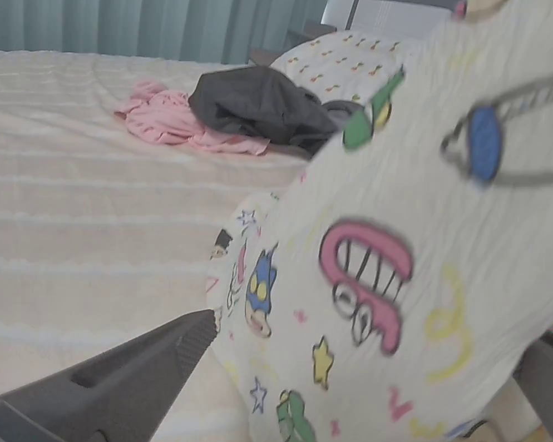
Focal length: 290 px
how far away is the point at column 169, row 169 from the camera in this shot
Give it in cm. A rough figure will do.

45

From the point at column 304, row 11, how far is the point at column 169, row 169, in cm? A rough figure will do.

141

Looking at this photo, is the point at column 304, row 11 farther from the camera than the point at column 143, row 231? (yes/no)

Yes

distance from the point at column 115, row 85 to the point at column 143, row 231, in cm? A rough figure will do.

58

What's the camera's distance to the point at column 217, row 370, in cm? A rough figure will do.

24

